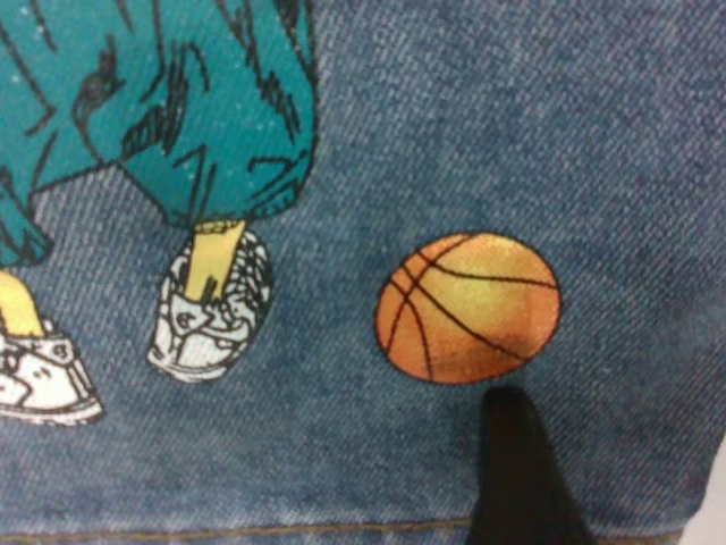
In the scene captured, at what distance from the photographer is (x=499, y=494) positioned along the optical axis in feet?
0.30

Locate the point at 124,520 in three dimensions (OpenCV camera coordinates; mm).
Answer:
(-46, 45, 132)

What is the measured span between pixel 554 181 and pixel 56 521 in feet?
0.36

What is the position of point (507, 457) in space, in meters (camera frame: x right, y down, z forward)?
(0.020, 0.025, 0.101)

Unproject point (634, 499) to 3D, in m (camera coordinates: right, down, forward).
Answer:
(0.048, 0.040, 0.128)

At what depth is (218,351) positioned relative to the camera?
0.378ft

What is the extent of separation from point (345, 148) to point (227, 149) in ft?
0.06

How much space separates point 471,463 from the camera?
0.13m

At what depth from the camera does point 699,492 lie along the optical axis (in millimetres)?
124

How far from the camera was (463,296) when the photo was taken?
0.11m

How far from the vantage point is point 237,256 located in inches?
4.31

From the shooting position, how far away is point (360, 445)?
0.12 metres

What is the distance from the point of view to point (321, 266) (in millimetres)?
110

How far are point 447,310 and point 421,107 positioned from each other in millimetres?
34

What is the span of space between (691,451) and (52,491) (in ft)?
0.38

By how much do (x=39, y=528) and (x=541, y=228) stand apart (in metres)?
0.11

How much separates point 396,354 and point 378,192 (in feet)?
0.10

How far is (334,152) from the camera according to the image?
0.336 feet
